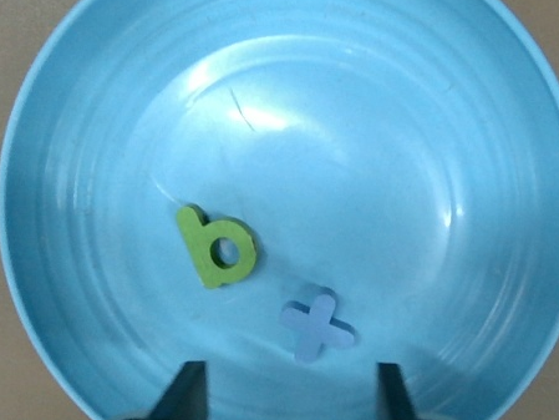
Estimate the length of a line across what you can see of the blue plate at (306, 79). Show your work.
True size ≈ 19.6 cm
Opposite edges: (26, 328), (554, 78)
Apparent size = sqrt((554 - 26)^2 + (328 - 78)^2) = 584 px
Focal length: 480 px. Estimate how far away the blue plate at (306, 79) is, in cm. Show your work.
Depth = focal length * true size / apparent size = 480 * 19.6 / 584 = 16.1 cm
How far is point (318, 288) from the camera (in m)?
0.186
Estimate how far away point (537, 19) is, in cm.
17.5
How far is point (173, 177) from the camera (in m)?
0.179
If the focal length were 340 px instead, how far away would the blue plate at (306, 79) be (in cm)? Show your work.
Depth = focal length * true size / apparent size = 340 * 19.6 / 584 = 11.4 cm
